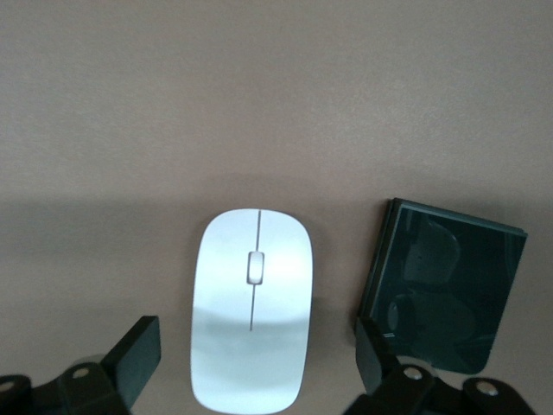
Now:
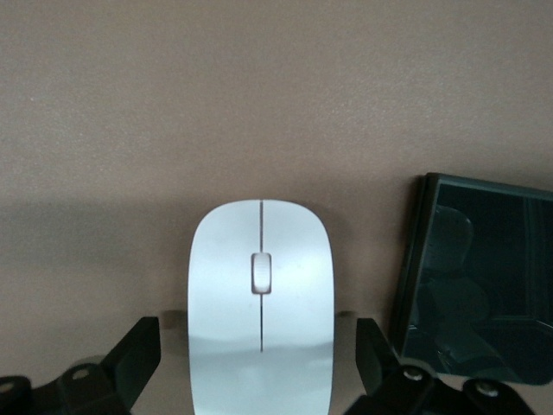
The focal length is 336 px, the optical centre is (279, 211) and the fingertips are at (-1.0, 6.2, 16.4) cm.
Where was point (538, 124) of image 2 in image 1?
[485, 166]
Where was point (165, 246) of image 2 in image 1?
[177, 241]
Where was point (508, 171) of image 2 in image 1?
[459, 201]
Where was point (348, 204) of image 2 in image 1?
[329, 218]
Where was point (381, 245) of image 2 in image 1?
[353, 254]
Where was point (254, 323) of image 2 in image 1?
[246, 307]
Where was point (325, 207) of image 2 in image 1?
[310, 219]
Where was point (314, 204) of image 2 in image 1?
[301, 216]
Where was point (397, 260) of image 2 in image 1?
[366, 267]
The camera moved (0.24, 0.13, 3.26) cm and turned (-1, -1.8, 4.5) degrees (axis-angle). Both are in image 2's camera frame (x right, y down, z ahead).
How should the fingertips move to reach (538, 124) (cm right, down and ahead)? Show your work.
Match in image 1: (485, 166)
Lens distortion: small
Corrected for the turn = (485, 166) rotated by (1, 1.8, -4.5) degrees = (496, 142)
Parallax in x = 496 - 538 = -42 px
Pixels from centre = 496 - 279 = 217 px
Depth = (focal length × move right - pixels from centre × move ahead) / parallax = (336 × 0.24 - 217 × 3.26) / (-42) = (80.64 - 707.42) / (-42) = -626.78 / (-42) = 14.9 cm
Right of the camera = (x - centre x) × depth / focal length = (538 - 279) × 14.9 / 336 = 11.5 cm
Down from the camera = (y - centre y) × depth / focal length = (124 - 211) × 14.9 / 336 = -3.9 cm
From the fingertips = (right, down, depth) - fingertips = (11.5, -3.9, 14.9) - (-1.0, 6.2, 16.4) = (12.5, -10.1, -1.5) cm
Between the fingers? no
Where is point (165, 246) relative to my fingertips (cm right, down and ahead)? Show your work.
Match in image 1: (177, 241)
Lens distortion: small
Corrected for the turn = (177, 241) rotated by (1, 1.8, -4.5) degrees = (191, 242)
Parallax in x = 191 - 165 = 26 px
Pixels from centre = 191 - 279 = -88 px
Depth = (focal length × move right - pixels from centre × move ahead) / parallax = (336 × 0.24 - (-88) × 3.26) / 26 = (80.64 - (-286.88)) / 26 = 367.52 / 26 = 14.1 cm
Right of the camera = (x - centre x) × depth / focal length = (165 - 279) × 14.1 / 336 = -4.8 cm
Down from the camera = (y - centre y) × depth / focal length = (246 - 211) × 14.1 / 336 = 1.5 cm
From the fingertips = (right, down, depth) - fingertips = (-4.8, 1.5, 14.1) - (-1.0, 6.2, 16.4) = (-3.8, -4.7, -2.3) cm
Between the fingers? no
